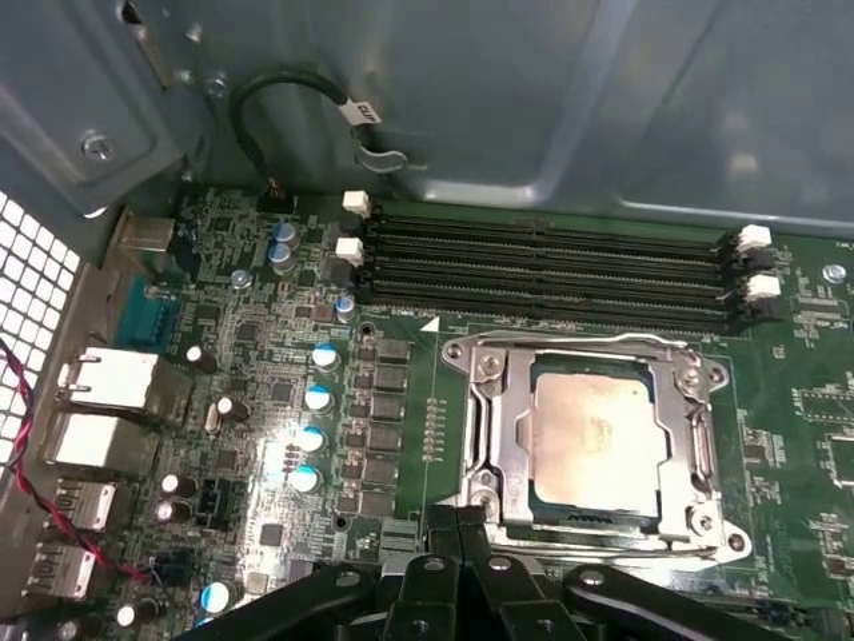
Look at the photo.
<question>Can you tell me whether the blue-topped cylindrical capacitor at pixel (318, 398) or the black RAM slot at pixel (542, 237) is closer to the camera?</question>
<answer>the blue-topped cylindrical capacitor</answer>
